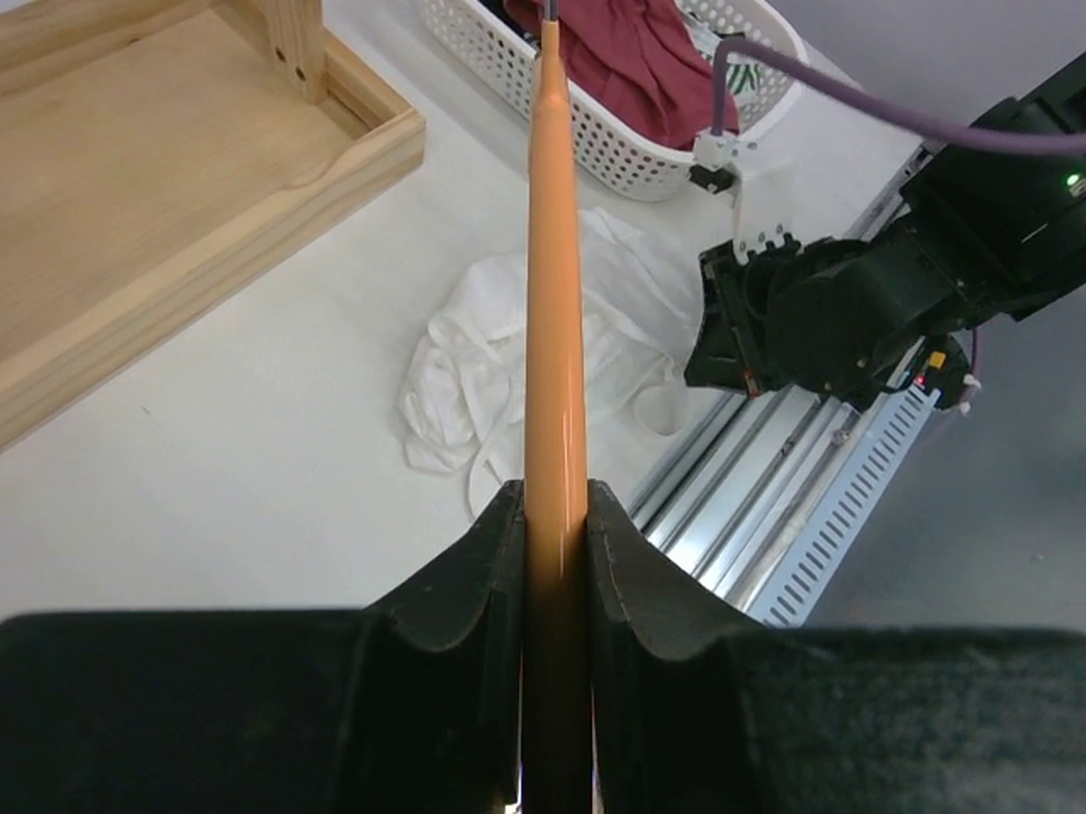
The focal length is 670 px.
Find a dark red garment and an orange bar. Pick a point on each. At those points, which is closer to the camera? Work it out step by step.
Dark red garment: pixel (632, 55), depth ≈ 57.0 cm
Orange bar: pixel (555, 741), depth ≈ 9.9 cm
Comparison: 9.9 < 57.0
Answer: orange bar
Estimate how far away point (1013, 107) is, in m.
0.285
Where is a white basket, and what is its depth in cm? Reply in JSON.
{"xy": [642, 170], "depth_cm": 53.6}
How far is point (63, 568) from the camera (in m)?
0.386
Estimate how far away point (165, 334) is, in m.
0.441
